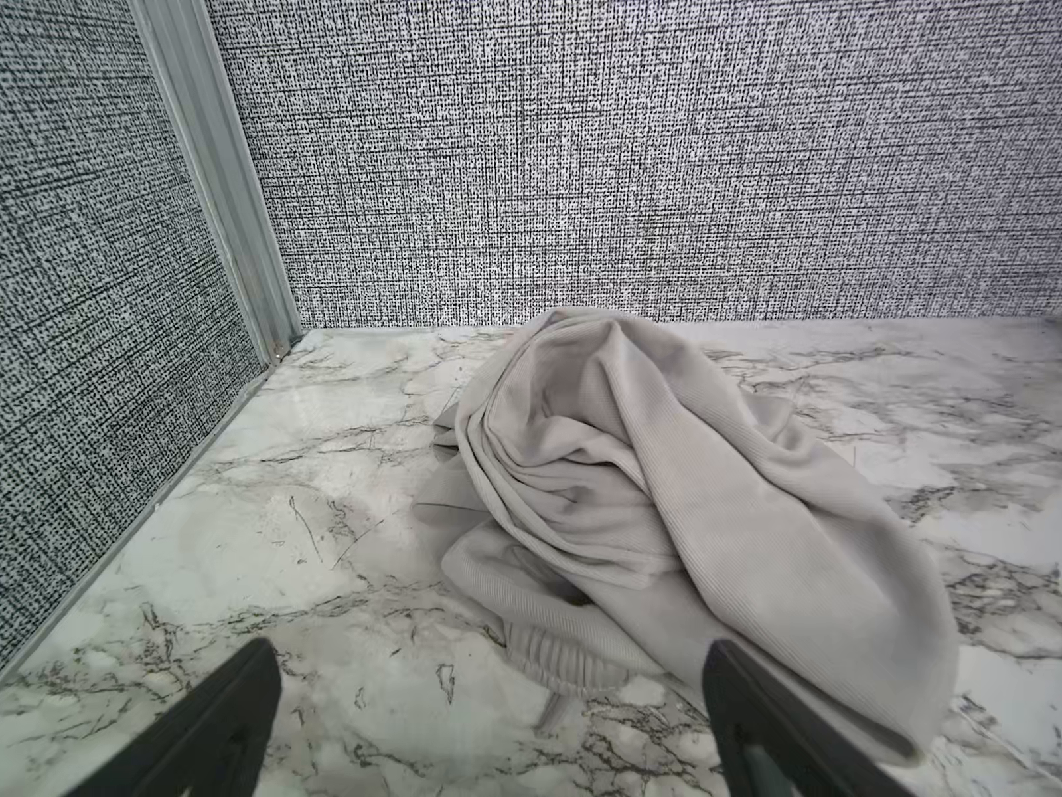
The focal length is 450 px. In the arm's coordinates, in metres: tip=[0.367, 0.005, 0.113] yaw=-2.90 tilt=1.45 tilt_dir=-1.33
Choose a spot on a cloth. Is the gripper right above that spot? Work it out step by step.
Cloth: pixel (661, 497)
Where the gripper would land: below the picture
Error right in the picture ≈ 0.063 m
Error up in the picture ≈ 0.065 m
Picture right, in the arm's axes = (cos(yaw), sin(yaw)) = (cos(-2.90), sin(-2.90)) = (-0.971, -0.239)
Picture up, in the arm's axes = (-sin(yaw), cos(yaw)) = (0.239, -0.971)
Move = error right · picture right + error up · picture up = 0.063 · (-0.971, -0.239) + 0.065 · (0.239, -0.971) = (-0.046, -0.078) m
Goal = tip + move = (0.367, 0.005) + (-0.046, -0.078) = (0.321, -0.073) m
Length of the move = √((-0.046)² + (-0.078)²) = 0.091 m
Lined up (within 0.02 m)? 0.091 ≥ 0.02, so no
